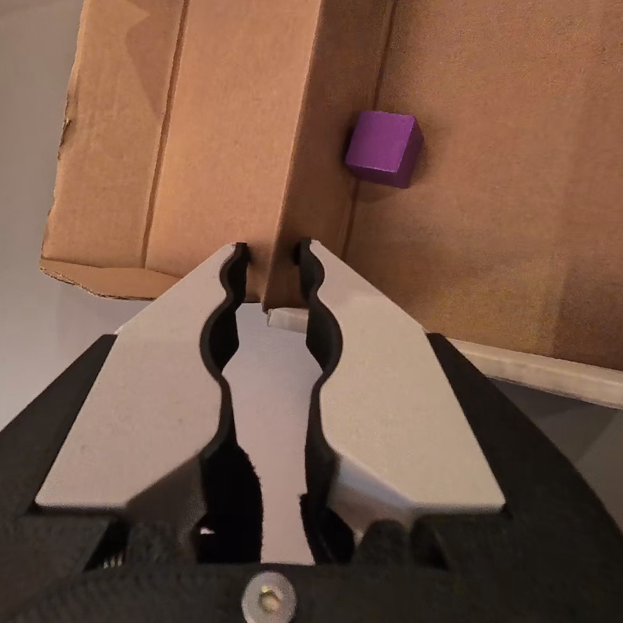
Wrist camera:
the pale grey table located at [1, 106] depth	262 millimeters
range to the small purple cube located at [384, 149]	156 millimeters
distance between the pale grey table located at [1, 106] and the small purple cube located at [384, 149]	258 millimeters
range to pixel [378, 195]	173 millimeters
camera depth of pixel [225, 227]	164 millimeters
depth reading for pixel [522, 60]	157 millimeters
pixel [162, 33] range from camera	202 millimeters
